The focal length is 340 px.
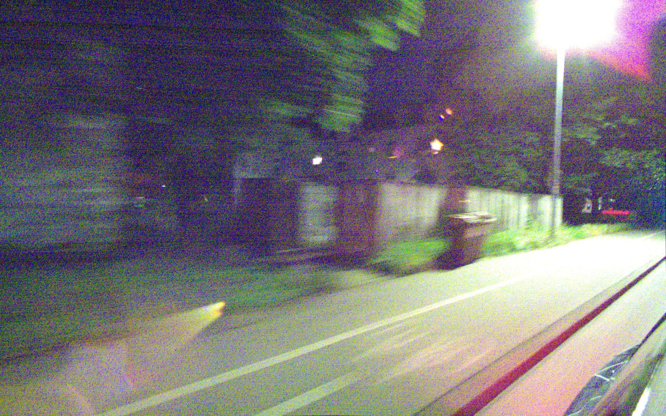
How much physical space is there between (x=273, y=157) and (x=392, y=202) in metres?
31.0

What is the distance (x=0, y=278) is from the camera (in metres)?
5.55

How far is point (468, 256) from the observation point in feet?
25.6

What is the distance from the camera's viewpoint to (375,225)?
335 inches

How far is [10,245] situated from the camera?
25.5ft

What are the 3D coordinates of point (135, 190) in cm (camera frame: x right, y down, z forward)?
(-656, -45, 1168)

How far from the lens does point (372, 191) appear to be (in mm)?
7891

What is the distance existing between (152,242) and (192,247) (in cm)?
222

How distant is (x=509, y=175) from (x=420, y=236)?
13.7 metres

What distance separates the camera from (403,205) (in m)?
8.42

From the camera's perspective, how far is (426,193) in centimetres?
925

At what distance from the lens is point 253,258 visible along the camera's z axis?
7.70 meters

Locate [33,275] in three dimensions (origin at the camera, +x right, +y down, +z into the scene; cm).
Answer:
(-489, 115, 572)

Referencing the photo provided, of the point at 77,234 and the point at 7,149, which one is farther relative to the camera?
the point at 77,234

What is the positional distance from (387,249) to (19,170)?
27.9 feet

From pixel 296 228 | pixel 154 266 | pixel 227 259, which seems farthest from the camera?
pixel 296 228

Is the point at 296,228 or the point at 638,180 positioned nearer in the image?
the point at 296,228

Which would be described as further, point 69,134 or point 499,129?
point 499,129

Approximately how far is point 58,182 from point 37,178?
1.32 feet

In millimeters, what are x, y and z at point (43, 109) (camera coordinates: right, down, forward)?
(-5443, -1747, 6565)

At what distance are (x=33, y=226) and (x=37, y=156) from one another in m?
1.59

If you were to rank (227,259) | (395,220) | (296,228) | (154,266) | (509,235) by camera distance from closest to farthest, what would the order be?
(154,266) → (227,259) → (395,220) → (296,228) → (509,235)

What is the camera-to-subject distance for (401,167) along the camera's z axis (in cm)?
2673
